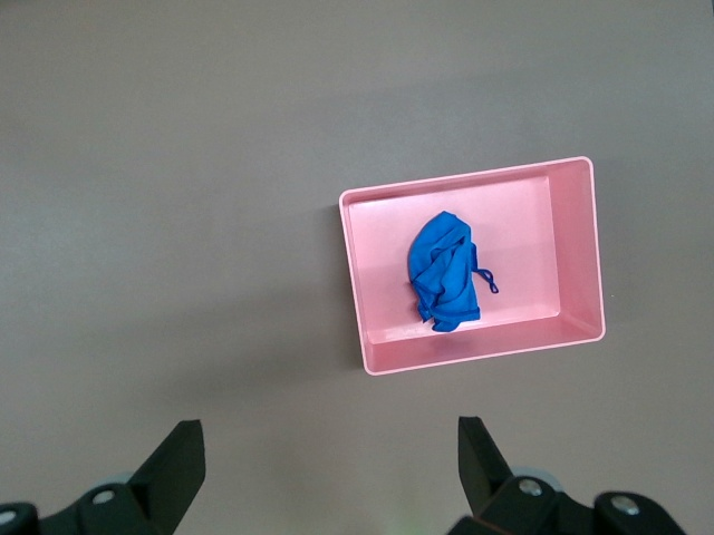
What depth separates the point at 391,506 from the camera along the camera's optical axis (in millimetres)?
693

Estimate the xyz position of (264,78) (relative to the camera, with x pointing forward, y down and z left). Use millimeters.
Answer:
(595, -264, 131)

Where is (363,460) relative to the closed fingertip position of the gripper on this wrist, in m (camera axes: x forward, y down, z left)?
(0.517, 0.244, -0.016)

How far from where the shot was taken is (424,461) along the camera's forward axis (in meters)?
0.683

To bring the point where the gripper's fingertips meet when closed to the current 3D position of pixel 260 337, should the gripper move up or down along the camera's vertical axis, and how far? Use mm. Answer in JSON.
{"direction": "down", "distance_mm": 42}

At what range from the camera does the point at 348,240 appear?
56.1 centimetres

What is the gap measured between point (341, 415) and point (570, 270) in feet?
1.321

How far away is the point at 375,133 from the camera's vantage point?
1.997 feet

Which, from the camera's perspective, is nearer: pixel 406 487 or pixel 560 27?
pixel 560 27

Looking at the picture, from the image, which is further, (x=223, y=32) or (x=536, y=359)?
(x=536, y=359)

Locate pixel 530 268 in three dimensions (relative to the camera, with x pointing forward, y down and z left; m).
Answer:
(0.646, -0.002, -0.256)

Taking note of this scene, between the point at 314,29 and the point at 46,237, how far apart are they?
48.5cm

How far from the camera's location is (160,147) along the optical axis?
1.987ft

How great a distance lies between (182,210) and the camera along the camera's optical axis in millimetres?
619

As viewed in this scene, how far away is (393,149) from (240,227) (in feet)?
0.807

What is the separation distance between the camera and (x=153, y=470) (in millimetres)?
117

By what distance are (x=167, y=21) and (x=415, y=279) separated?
492 millimetres

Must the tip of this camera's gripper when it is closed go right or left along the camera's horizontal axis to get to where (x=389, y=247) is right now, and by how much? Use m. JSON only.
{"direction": "right", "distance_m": 0.055}

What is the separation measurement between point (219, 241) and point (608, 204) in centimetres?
57.2

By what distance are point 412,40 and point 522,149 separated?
218 mm

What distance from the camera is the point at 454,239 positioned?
60.7cm

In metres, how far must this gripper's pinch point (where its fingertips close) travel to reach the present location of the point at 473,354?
0.449

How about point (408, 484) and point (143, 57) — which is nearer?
point (143, 57)

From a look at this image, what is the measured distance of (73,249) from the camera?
62.3 centimetres

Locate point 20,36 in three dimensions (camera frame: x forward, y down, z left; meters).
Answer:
(0.581, -0.316, 0.459)
